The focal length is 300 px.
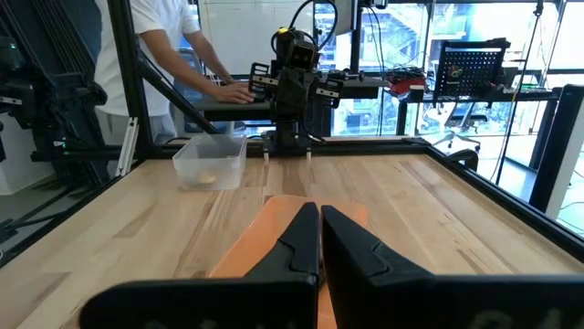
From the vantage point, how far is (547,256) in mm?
380

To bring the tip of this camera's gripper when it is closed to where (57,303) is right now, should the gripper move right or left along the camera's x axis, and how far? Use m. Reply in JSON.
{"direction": "left", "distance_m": 0.268}

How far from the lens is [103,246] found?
40.6 cm

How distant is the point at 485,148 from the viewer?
3.428 meters

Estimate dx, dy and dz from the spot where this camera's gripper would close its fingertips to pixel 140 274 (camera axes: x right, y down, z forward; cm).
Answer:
(-20.0, 11.5, 24.4)

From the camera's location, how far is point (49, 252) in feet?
1.289

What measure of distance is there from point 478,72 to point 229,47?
2368 mm

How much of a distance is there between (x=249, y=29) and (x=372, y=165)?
2889mm

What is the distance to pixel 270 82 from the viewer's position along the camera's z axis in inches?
22.42

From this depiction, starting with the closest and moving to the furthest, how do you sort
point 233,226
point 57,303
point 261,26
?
point 57,303 < point 233,226 < point 261,26

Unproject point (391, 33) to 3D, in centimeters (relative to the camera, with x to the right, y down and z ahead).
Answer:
(111.0, -153.8, 345.9)

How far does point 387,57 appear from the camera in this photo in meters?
3.526

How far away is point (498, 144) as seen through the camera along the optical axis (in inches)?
135.55

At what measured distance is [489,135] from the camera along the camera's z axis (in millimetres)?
3494

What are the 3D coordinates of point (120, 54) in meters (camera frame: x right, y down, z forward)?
(-0.399, -0.247, 0.658)

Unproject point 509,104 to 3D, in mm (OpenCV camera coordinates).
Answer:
(1791, -502, 2469)

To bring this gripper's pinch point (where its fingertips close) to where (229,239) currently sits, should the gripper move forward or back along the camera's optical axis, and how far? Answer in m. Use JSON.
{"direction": "forward", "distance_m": 0.313}

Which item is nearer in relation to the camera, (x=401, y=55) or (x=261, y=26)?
(x=261, y=26)

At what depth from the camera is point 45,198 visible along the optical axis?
2371 mm

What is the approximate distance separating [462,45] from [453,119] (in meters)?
1.451

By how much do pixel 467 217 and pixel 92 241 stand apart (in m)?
0.570

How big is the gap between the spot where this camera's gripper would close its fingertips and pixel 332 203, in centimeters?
41.8

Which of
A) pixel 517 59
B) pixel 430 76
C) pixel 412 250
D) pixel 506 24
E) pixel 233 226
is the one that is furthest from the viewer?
pixel 506 24

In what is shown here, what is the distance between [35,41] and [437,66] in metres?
3.095

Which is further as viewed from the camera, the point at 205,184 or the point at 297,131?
the point at 297,131

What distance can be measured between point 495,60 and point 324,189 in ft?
7.353

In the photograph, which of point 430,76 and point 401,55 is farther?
point 401,55
